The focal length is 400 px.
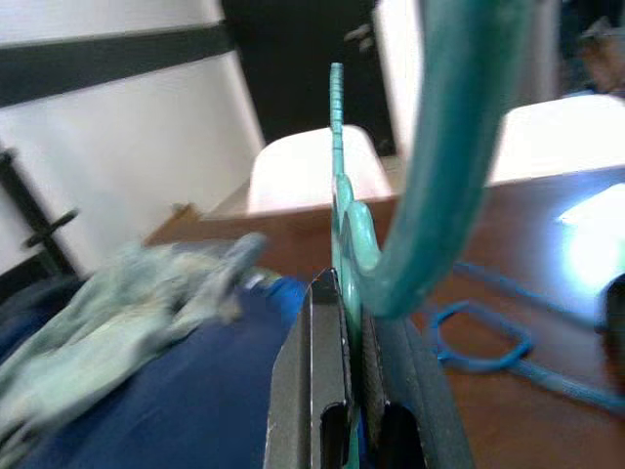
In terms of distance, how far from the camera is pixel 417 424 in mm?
62

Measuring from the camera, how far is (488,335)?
1.032 ft

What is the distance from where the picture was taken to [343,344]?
2.94 inches

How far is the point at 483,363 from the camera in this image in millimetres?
291

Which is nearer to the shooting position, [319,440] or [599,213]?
[319,440]

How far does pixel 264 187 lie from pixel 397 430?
0.796 meters

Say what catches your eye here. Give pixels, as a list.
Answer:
- green plastic hanger [459, 147]

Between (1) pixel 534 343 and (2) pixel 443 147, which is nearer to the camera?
(2) pixel 443 147

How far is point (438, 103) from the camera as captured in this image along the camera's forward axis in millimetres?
45

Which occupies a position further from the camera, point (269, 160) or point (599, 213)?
point (269, 160)

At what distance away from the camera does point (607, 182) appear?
0.481 meters

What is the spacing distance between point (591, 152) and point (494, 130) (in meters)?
0.741

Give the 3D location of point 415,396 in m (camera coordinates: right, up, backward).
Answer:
(0.018, -0.029, -0.066)

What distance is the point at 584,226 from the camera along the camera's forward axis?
416mm

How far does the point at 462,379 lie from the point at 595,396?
0.260 feet

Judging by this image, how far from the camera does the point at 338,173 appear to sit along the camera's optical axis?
130 mm

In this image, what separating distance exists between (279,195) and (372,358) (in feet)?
2.524

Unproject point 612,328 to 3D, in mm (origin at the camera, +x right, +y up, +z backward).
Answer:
(221, -76, -286)
